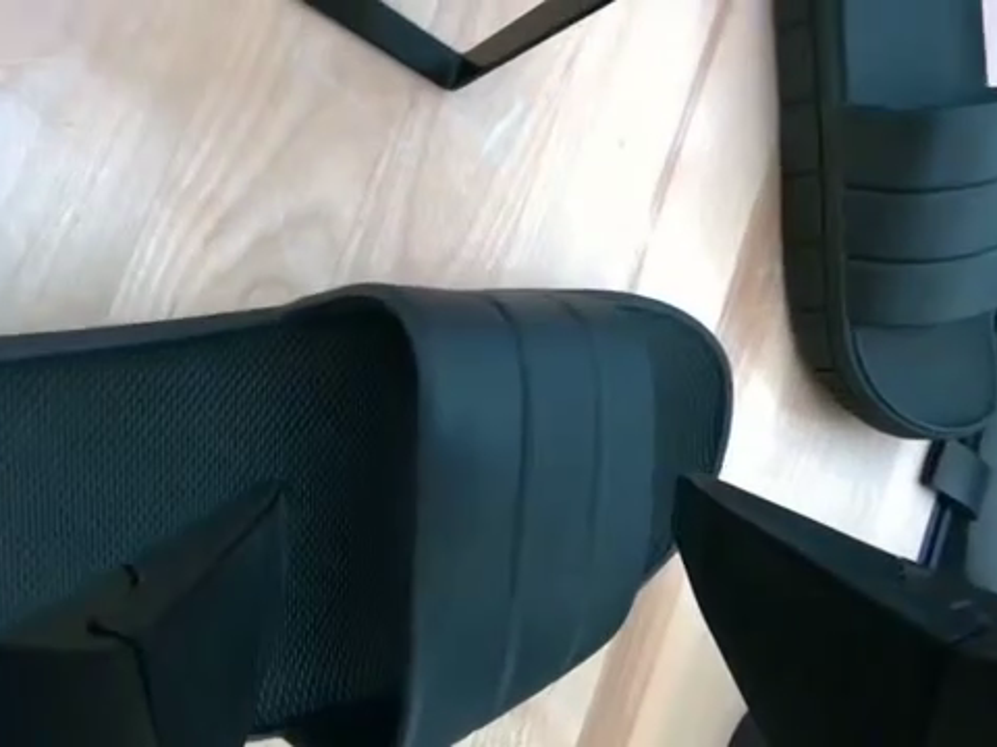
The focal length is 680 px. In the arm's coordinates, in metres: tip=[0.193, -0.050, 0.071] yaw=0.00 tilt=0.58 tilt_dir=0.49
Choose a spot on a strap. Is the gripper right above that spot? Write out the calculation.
Strap: at (960, 146)
Spot straight below the gripper: (443, 481)
Gap right in the picture ≈ 0.198 m
Gap up in the picture ≈ 0.084 m
Picture right, in the arm's axes = (cos(yaw), sin(yaw)) = (cos(0.00), sin(0.00)) = (1.000, 0.000)
Picture up, in the arm's axes = (-sin(yaw), cos(yaw)) = (0.000, 1.000)
Move = gap right × picture right + gap up × picture up = 0.198 × (1.000, 0.000) + 0.084 × (0.000, 1.000) = (0.198, 0.084) m
New position = tip + move = (0.193, -0.050) + (0.198, 0.084) = (0.391, 0.034) m
Length of the move = √(0.198² + 0.084²) = 0.215 m
Lined up (within 0.02 m)? 0.215 ≥ 0.02, so no
